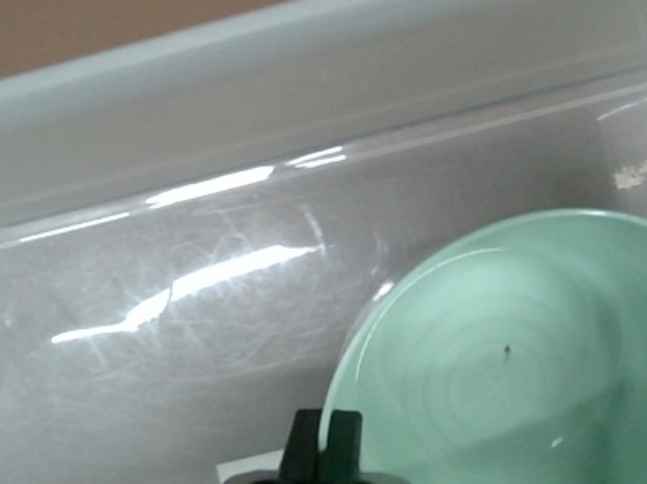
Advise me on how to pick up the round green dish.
Grip its rim gently and keep it level.

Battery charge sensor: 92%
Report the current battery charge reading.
92%

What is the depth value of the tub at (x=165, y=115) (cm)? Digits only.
14.1

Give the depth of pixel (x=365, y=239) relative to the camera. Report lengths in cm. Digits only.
20.4

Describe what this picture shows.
A black gripper is at the rim of a pale green bowl, beside a scuffed, shiny clear plastic surface that looks like part of a container.

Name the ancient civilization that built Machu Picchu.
The Inca

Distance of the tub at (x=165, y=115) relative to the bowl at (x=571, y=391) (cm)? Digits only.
14.1

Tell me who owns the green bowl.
Can't tell from the photo.

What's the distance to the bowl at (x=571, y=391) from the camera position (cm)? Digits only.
18.7

